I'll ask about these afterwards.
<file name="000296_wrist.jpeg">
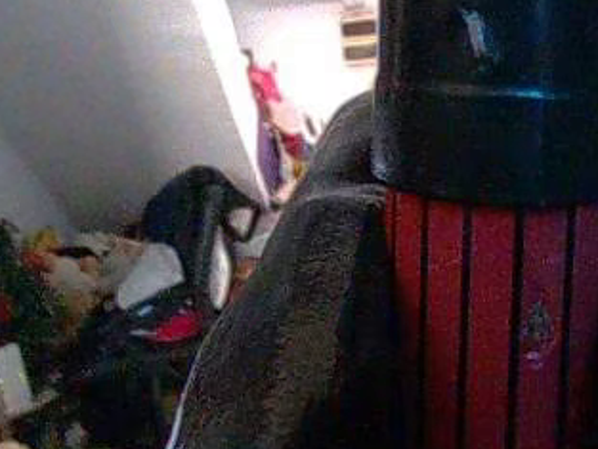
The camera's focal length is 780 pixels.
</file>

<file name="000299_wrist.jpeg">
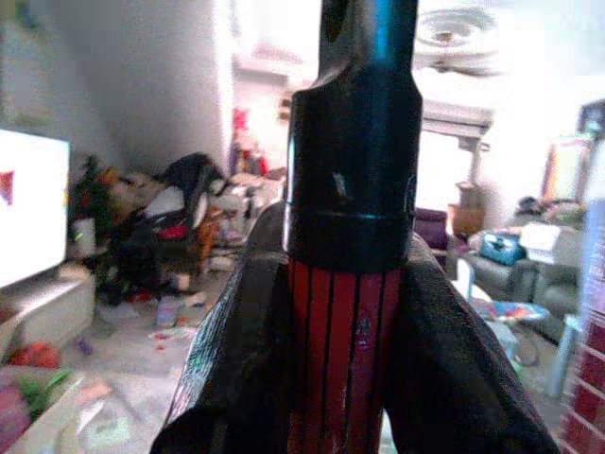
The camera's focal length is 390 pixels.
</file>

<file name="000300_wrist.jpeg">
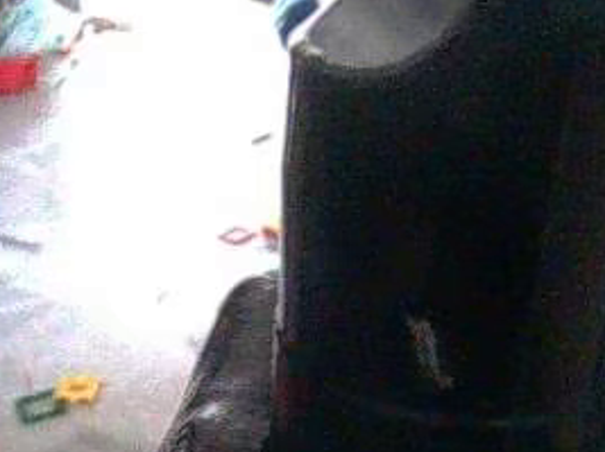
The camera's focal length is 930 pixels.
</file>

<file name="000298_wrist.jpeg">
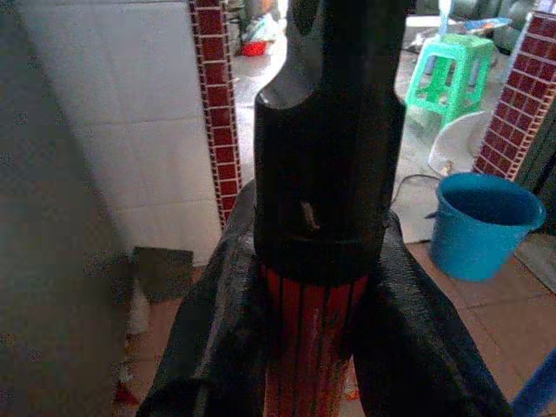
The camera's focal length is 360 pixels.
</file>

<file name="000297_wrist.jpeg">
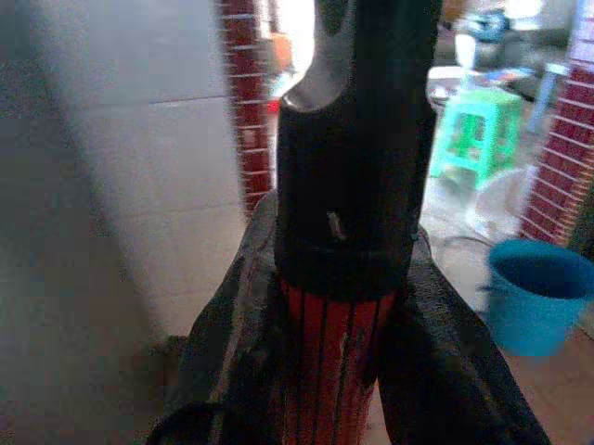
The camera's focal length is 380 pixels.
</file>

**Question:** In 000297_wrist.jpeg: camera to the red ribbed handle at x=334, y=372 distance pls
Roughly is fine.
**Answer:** I'd estimate 7cm.

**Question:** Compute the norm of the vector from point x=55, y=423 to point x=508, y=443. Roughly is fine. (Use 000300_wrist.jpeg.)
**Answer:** They're about 133cm apart.

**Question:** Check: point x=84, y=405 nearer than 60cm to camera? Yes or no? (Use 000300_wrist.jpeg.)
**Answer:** No.

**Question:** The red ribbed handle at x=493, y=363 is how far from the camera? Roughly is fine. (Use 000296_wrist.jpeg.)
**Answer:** That's 6cm.

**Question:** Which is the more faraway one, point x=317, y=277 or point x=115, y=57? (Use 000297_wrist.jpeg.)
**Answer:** Looks like point x=115, y=57.

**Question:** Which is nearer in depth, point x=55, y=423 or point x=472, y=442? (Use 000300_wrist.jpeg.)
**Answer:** The nearer one is point x=472, y=442.

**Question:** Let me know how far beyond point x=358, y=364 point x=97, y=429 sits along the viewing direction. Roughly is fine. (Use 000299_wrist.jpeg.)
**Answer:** Roughly 109cm.

